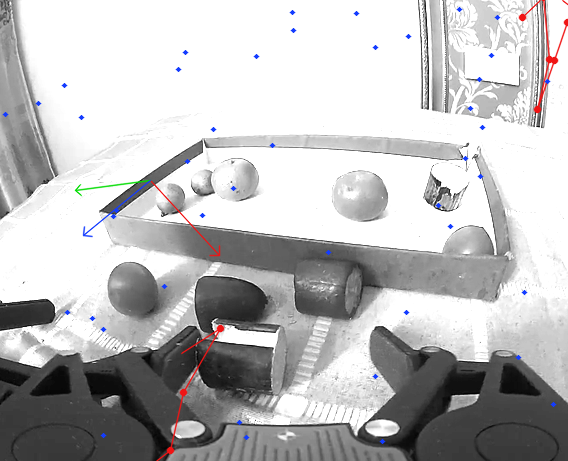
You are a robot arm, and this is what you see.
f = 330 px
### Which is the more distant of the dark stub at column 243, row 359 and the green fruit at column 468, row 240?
green fruit

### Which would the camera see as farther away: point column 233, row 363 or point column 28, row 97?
point column 28, row 97

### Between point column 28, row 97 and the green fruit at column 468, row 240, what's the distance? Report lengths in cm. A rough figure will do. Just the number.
130

